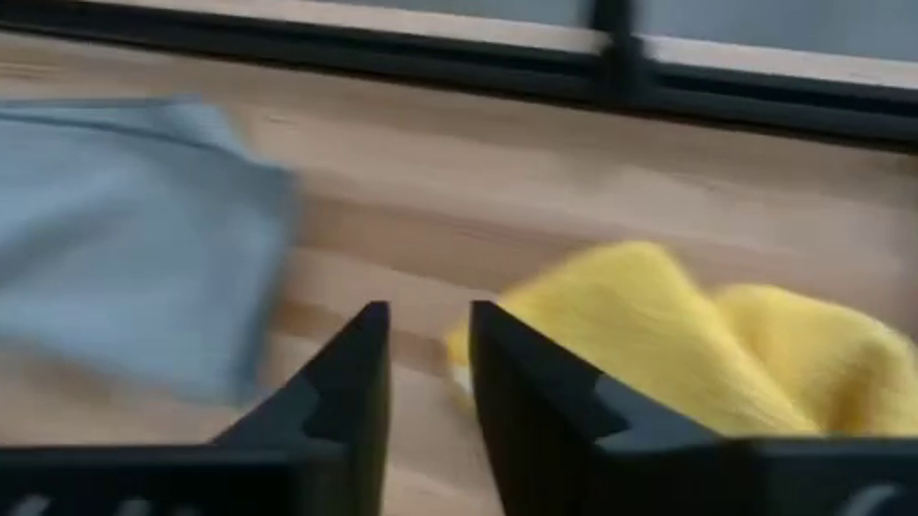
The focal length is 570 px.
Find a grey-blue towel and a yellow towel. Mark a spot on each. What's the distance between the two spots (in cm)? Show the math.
Grey-blue towel: pixel (55, 236), depth ≈ 34.0 cm
Yellow towel: pixel (687, 341), depth ≈ 22.8 cm
Offset in the image plane ≈ 32.1 cm
Depth offset = 34.0 − 22.8 = 11.2 cm
Total distance = √(offset in the image plane² + depth offset²) = √(32.1² + 11.2²) = 34.0 cm
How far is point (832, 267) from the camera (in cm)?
24.2
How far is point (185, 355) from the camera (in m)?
0.303
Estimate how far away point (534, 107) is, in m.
0.290
